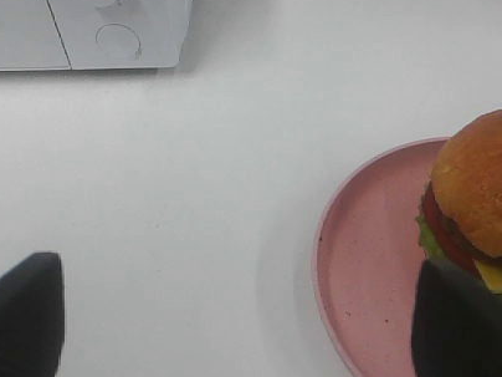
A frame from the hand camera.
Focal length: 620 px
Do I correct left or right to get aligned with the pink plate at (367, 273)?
right
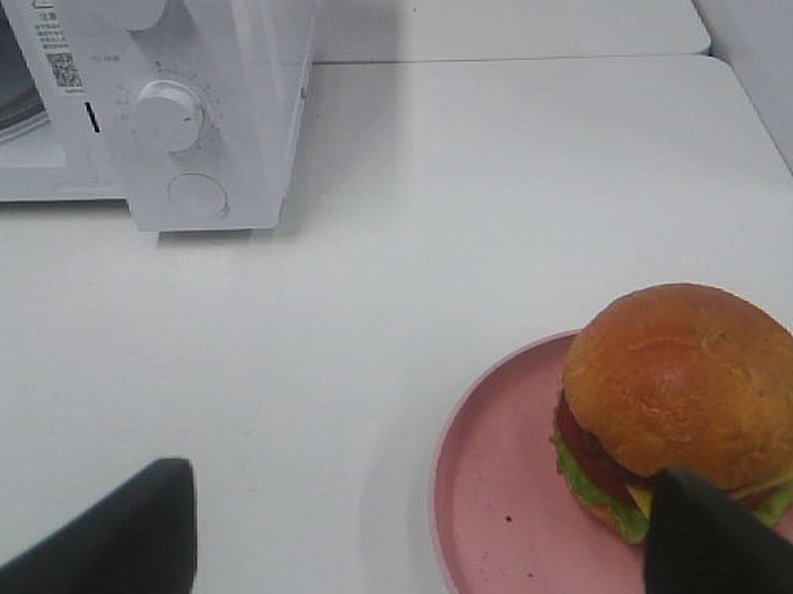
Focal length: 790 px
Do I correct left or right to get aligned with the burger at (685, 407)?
right
